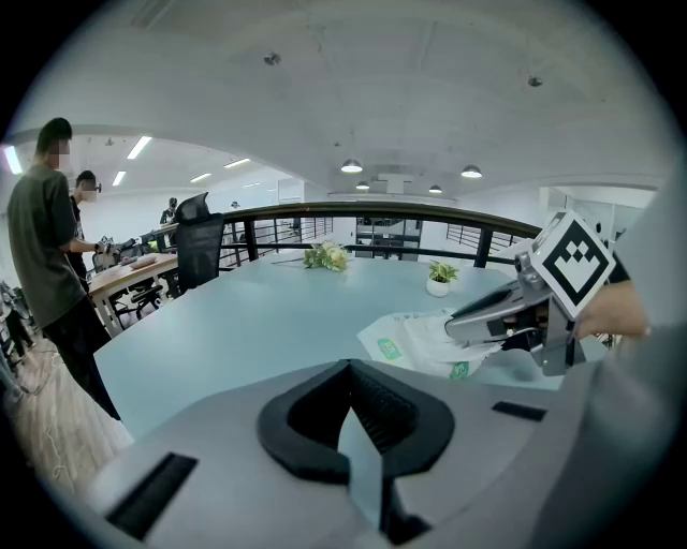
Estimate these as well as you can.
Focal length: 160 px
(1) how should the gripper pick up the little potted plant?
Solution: Grip it gently around the white pot and keep it level so nothing spills.
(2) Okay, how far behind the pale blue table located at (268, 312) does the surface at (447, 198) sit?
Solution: 18.1 feet
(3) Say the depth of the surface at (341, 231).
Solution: 21.3 feet
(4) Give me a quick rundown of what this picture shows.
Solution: A fisheye view of an office-like room with a pale table holding flowers, a small potted plant and a white plastic item with green markings, a second gripper device on the right, and two people standing on the left.
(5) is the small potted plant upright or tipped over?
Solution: It's standing upright on the table.
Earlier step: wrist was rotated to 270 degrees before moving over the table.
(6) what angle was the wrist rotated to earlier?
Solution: It was rotated to 270 degrees.
